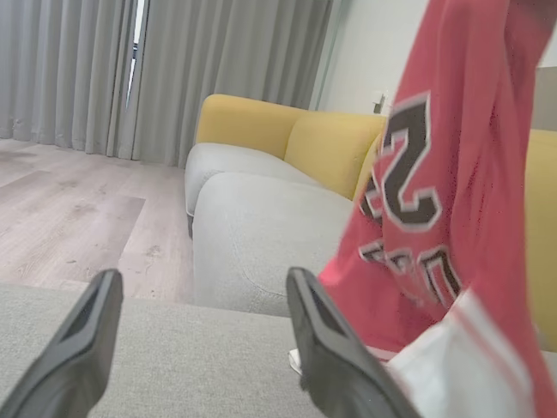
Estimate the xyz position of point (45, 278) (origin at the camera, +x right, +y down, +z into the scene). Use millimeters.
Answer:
(-689, 203, 1141)

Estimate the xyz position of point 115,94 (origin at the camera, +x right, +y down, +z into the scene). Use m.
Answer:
(-1.329, -0.945, 3.366)

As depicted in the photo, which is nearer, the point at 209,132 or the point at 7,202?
the point at 7,202

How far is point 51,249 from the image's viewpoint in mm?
1359

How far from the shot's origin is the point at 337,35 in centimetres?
336.3

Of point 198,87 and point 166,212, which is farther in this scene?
point 198,87

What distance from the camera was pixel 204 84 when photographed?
351.6 centimetres

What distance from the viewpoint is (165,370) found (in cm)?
31.3

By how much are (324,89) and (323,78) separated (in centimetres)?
15.0

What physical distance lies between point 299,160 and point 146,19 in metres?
1.859

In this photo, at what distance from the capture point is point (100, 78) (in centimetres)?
331.4

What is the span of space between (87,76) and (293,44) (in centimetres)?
169.2

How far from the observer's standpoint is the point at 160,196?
2432mm

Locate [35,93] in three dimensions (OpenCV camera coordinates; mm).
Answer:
(-1960, -953, 3214)

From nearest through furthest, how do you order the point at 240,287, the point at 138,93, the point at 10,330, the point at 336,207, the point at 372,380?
the point at 372,380 → the point at 10,330 → the point at 240,287 → the point at 336,207 → the point at 138,93

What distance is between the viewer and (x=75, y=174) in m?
2.481

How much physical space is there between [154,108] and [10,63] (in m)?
1.189

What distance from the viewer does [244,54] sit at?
3.537 metres

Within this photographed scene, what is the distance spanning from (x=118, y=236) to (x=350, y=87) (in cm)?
191.1

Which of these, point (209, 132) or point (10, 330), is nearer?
point (10, 330)

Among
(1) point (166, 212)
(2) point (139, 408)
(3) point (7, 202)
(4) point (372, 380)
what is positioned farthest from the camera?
(1) point (166, 212)

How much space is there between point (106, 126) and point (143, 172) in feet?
2.259

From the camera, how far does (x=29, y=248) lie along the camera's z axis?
1.312 m
